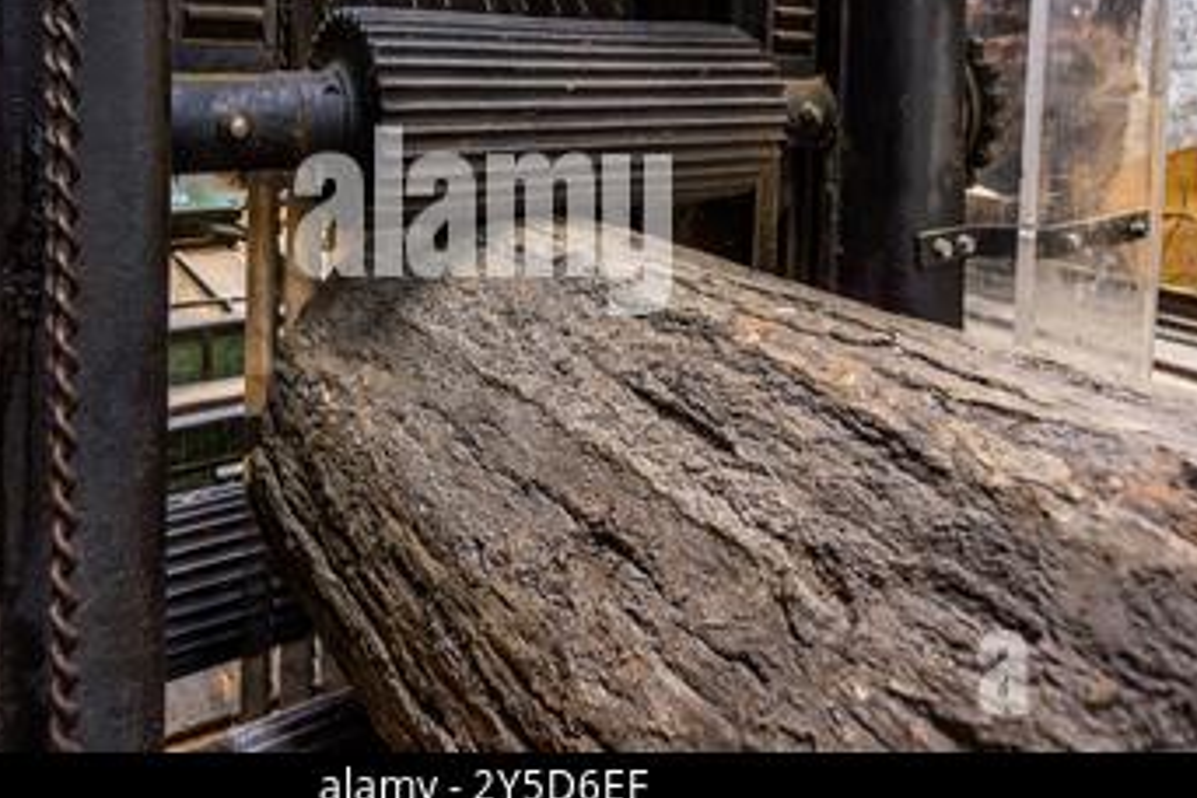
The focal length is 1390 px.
[request] Is the ridged feed roller located at x=502, y=92 at less than 3.2 ft from the camera? Yes or no?
[reply] No
[request] How much farther from the camera is pixel x=1065, y=54 than pixel x=572, y=593? Reply in plain English.
[reply] The front-to-back separation from pixel x=572, y=593 back to pixel x=1065, y=54 is 4.6 ft.
[request] Looking at this photo, what's the depth of pixel x=768, y=397? Reply in plain English.
[reply] Along the camera's viewing axis, pixel x=768, y=397 is 4.9 ft out.
[request] Checking: how far is pixel x=866, y=495 from my camera right now? Reply in plain English.
[reply] The distance between the lens and pixel x=866, y=495 is 4.4 ft.
